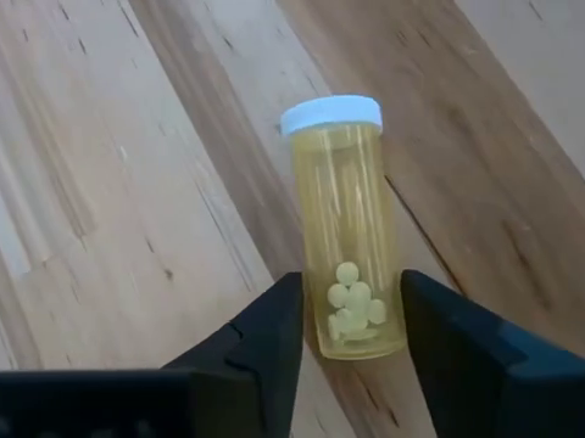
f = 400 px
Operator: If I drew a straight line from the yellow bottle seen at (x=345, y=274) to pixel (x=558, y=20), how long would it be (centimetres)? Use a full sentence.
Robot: Taking depth into account, the yellow bottle seen at (x=345, y=274) and pixel (x=558, y=20) are 8.8 cm apart.
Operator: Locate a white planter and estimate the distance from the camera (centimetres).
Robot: No white planter in view, so I can't say.
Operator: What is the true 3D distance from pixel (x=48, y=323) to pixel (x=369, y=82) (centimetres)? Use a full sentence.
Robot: Between pixel (x=48, y=323) and pixel (x=369, y=82), the distance is 13.0 cm.
